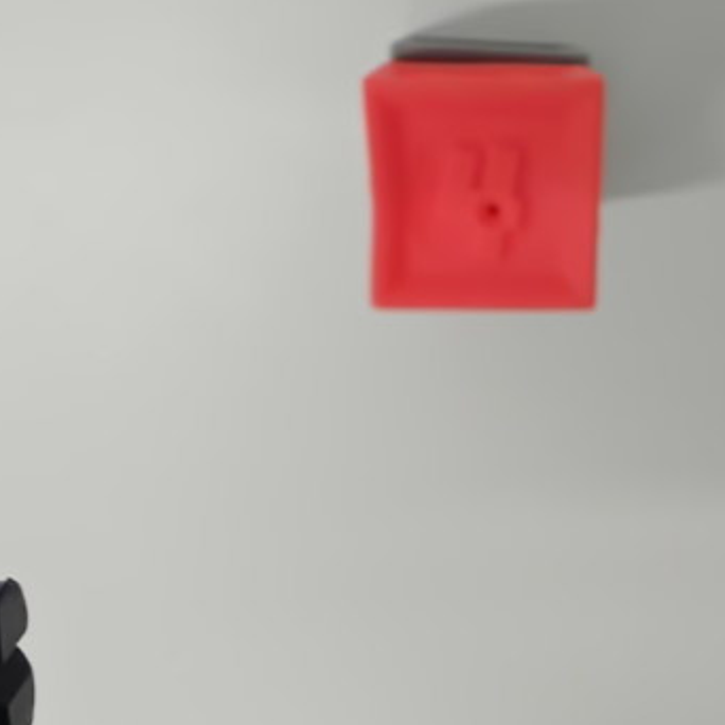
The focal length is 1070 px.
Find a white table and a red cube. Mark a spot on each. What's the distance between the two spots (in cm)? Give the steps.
White table: pixel (100, 350), depth ≈ 36.9 cm
Red cube: pixel (484, 189), depth ≈ 24.9 cm
Offset in the image plane ≈ 13.6 cm
Depth offset = 36.9 - 24.9 = 12.0 cm
Distance = √(offset in the image plane² + depth offset²) = √(13.6² + 12.0²) = 18.1 cm
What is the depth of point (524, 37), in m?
0.339
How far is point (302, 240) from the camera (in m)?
0.358
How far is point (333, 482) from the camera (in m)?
0.382
